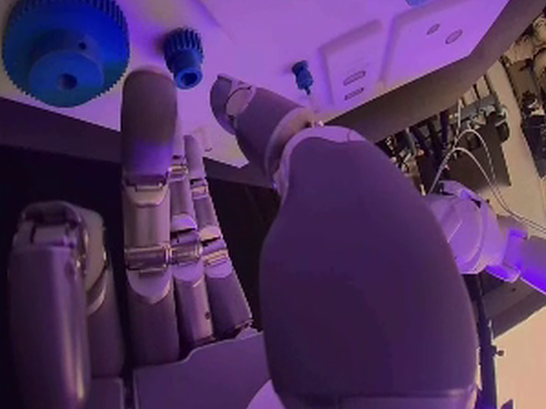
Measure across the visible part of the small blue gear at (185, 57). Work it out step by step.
Real size ≈ 2.0 cm
Opposite edges: (167, 64), (202, 52)
Size in the image = √((202 − 167)² + (64 − 52)²) = 37 px
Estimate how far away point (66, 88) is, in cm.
9.1
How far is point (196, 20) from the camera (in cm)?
12.0
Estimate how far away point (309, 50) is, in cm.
17.9
